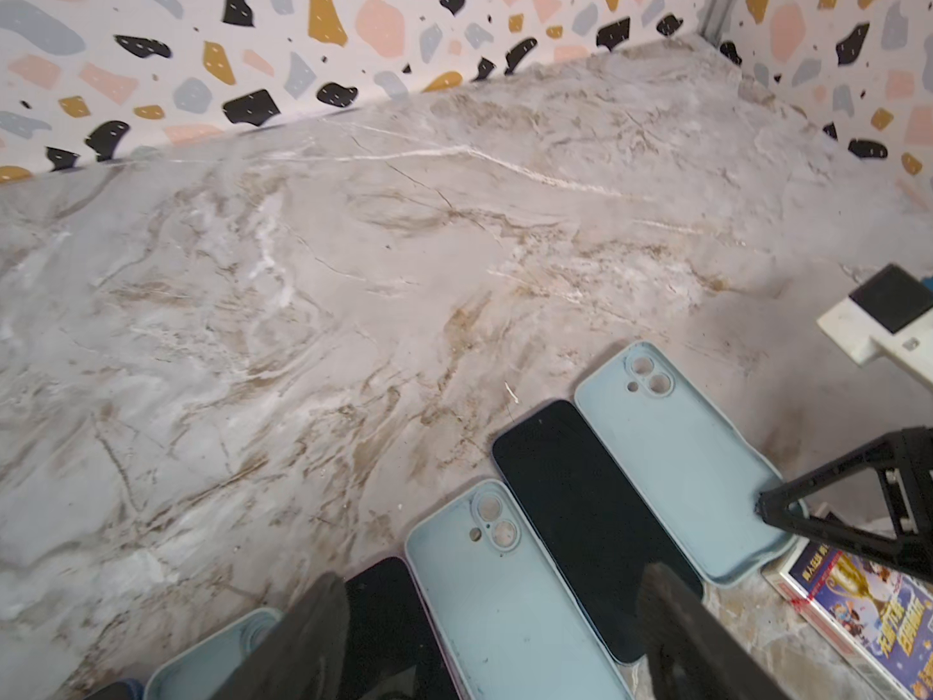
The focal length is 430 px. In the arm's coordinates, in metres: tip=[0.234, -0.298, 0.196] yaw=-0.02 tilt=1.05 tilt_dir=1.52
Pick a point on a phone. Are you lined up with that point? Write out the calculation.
Phone: pixel (600, 530)
Spot straight below the gripper: (470, 639)
Offset right in the picture ≈ 0.082 m
Offset up in the picture ≈ 0.055 m
Picture right, in the arm's axes = (cos(yaw), sin(yaw)) = (cos(-0.02), sin(-0.02)) = (1.000, -0.020)
Picture up, in the arm's axes = (-sin(yaw), cos(yaw)) = (0.020, 1.000)
Move = offset right × picture right + offset up × picture up = 0.082 × (1.000, -0.020) + 0.055 × (0.020, 1.000) = (0.083, 0.053) m
Goal = tip + move = (0.234, -0.298) + (0.083, 0.053) = (0.317, -0.245) m
Length of the move = √(0.083² + 0.053²) = 0.098 m
Lined up (within 0.02 m)? 0.098 ≥ 0.02, so no
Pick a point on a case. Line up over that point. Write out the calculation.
Case: pixel (698, 474)
Spot straight below the gripper: (470, 639)
Offset right in the picture ≈ 0.160 m
Offset up in the picture ≈ 0.091 m
Picture right, in the arm's axes = (cos(yaw), sin(yaw)) = (cos(-0.02), sin(-0.02)) = (1.000, -0.020)
Picture up, in the arm's axes = (-sin(yaw), cos(yaw)) = (0.020, 1.000)
Move = offset right × picture right + offset up × picture up = 0.160 × (1.000, -0.020) + 0.091 × (0.020, 1.000) = (0.162, 0.088) m
Goal = tip + move = (0.234, -0.298) + (0.162, 0.088) = (0.396, -0.210) m
Length of the move = √(0.162² + 0.088²) = 0.184 m
Already lined up (within 0.02 m)? 0.184 ≥ 0.02, so no
